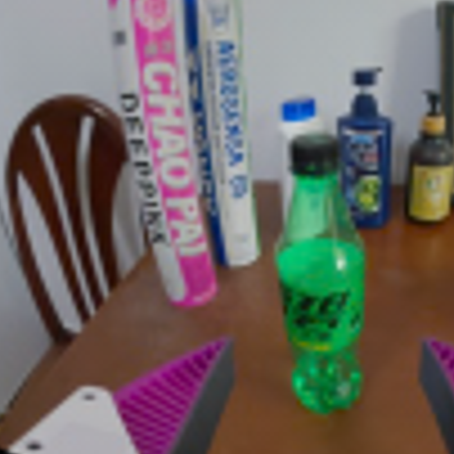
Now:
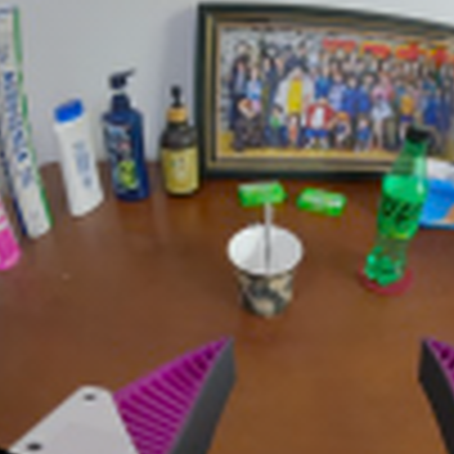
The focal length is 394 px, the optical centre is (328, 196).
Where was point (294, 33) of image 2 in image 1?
out of view
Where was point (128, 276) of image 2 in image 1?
[394, 320]
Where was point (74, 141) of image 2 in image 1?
hidden
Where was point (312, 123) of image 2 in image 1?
out of view
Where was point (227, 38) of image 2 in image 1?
out of view
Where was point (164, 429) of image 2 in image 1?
on the gripper
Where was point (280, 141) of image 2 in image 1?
out of view
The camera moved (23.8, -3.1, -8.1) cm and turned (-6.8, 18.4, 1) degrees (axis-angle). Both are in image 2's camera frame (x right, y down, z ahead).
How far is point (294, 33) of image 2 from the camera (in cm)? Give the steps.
Same point in image 1: out of view, so can't triangulate
Depth ≈ 71.5 cm
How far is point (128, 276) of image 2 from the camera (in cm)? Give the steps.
Same point in image 1: (394, 320)
Lens distortion: too large to triangulate
Depth ≈ 53.3 cm
